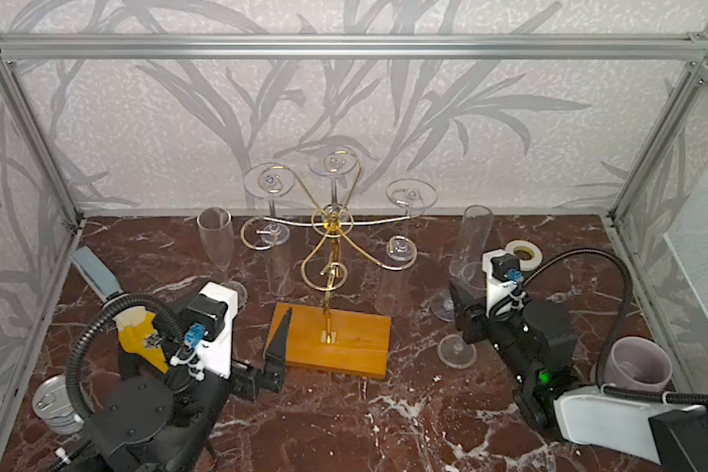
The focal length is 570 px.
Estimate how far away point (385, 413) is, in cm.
94.9
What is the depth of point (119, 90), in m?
1.053
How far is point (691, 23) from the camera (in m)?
0.959
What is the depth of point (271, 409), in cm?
95.5
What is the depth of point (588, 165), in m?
1.197
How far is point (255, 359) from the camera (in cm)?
100.9
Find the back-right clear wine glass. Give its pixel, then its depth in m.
(411, 196), 0.802 m
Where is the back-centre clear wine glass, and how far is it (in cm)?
(338, 164), 82.6 cm
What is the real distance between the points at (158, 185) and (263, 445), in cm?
60.6
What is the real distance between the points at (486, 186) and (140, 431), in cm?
98.4
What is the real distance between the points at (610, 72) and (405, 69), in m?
0.371
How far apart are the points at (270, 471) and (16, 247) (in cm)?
64.2
